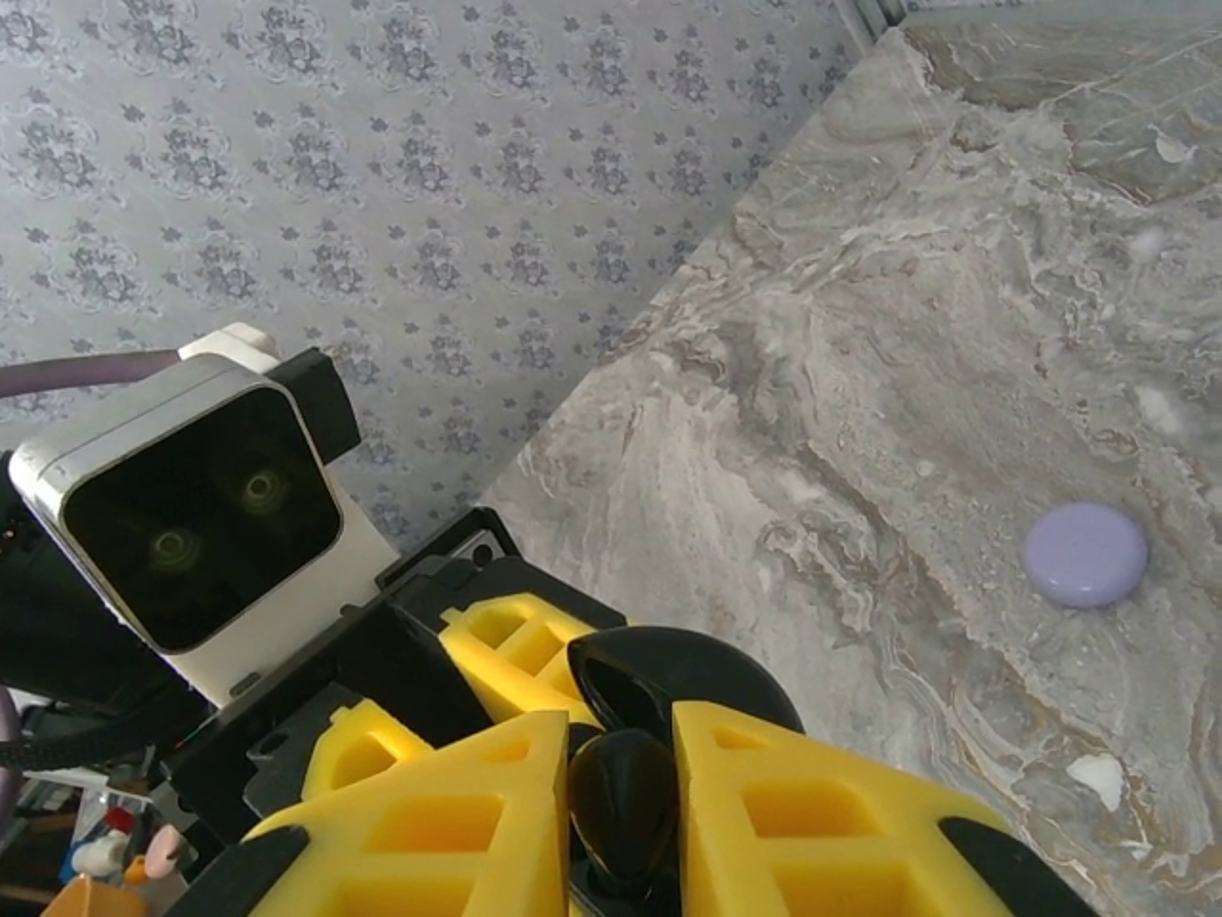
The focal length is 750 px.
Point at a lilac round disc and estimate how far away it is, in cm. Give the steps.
Position in the image: (1083, 553)
Opposite edges: (1085, 503), (1085, 606)
Size in pixels = 606 − 503 = 103 px
True size ≈ 4.8 cm
Distance from the camera = focal length × true size / size in pixels = 750 × 4.8 / 103 = 35.0 cm
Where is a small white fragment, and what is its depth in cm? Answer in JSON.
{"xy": [1096, 772], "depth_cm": 30.6}
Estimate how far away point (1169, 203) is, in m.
0.416
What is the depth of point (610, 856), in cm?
8.8
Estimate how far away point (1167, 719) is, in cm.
30.0
